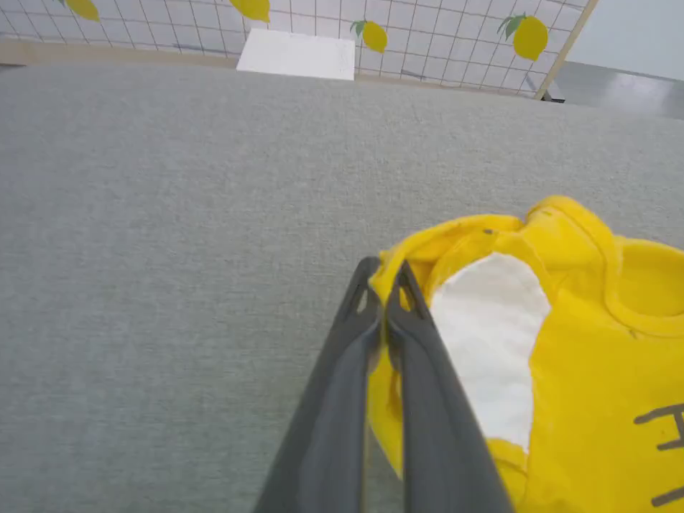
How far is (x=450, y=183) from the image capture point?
0.24 m

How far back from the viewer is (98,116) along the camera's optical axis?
25.5 cm

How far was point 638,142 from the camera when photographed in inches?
11.35

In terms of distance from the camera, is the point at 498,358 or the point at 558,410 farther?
the point at 558,410

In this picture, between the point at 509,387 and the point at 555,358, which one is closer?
the point at 509,387

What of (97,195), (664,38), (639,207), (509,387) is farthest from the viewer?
(664,38)

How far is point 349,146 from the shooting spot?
250mm

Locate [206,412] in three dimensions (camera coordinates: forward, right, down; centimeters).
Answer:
(16.0, -6.0, 6.9)

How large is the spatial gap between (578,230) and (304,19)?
0.73 m

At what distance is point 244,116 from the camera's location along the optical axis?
26.1 centimetres

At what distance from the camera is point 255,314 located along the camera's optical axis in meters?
0.18

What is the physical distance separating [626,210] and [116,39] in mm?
946

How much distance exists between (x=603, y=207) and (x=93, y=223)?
0.33 meters

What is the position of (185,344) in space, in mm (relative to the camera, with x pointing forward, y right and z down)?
(174, -74, 42)

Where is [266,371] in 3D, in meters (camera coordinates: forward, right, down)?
(0.169, -0.035, 0.054)

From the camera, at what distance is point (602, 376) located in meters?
0.17

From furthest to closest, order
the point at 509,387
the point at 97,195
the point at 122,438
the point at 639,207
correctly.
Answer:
1. the point at 639,207
2. the point at 97,195
3. the point at 122,438
4. the point at 509,387

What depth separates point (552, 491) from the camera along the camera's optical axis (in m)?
0.15

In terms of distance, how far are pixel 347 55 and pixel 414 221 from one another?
2.007ft

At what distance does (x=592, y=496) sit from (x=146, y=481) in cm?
19.5

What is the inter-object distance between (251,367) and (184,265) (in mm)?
68

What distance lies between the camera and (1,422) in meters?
0.16

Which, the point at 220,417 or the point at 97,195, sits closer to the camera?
the point at 220,417
